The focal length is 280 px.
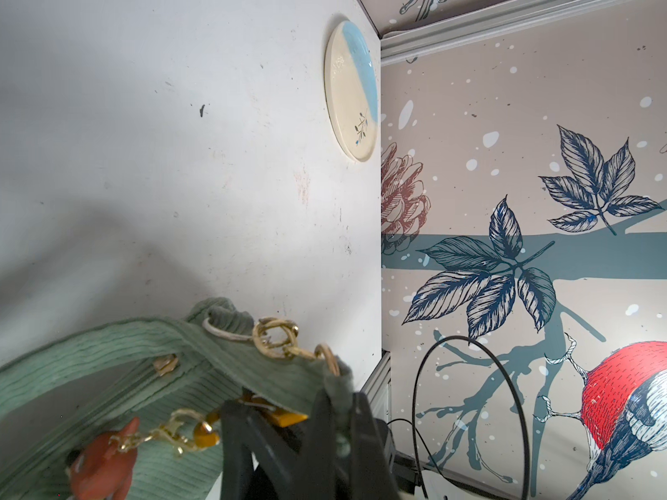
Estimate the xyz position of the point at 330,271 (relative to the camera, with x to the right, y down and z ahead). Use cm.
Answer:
(-0.5, 3.2, 44.8)

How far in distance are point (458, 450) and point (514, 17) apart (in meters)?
0.943

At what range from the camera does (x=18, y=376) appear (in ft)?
0.464

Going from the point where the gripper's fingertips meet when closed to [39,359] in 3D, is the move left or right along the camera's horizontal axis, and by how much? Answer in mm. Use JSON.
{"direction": "left", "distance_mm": 150}

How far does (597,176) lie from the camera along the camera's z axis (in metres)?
0.530

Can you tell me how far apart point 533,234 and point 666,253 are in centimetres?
21.0

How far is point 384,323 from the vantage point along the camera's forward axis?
2.552 feet

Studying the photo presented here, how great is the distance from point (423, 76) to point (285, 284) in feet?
1.976

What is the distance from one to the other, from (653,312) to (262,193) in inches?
28.91

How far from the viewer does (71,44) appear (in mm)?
161

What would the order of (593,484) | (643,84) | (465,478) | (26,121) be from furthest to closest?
1. (465,478)
2. (593,484)
3. (643,84)
4. (26,121)

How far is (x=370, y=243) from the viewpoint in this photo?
2.005 ft

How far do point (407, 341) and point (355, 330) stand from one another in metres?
0.264

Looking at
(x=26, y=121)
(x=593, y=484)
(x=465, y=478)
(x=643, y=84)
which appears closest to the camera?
(x=26, y=121)

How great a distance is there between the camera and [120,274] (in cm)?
18.8

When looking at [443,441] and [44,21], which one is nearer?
[44,21]

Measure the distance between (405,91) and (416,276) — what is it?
17.18 inches

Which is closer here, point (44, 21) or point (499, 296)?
point (44, 21)

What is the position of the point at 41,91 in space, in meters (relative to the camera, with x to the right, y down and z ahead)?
(-0.154, -0.078, 0.152)

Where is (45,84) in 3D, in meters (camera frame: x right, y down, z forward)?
(-0.153, -0.082, 0.153)

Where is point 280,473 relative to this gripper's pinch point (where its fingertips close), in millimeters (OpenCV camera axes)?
(-23, 29, 10)

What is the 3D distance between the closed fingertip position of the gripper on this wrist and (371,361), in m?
0.586

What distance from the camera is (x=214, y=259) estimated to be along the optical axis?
253 millimetres

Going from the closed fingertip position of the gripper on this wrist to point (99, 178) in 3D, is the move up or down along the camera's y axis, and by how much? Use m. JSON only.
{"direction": "up", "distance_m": 0.089}

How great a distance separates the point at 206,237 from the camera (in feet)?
0.803

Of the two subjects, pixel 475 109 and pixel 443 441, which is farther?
pixel 443 441

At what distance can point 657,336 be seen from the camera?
51.4cm
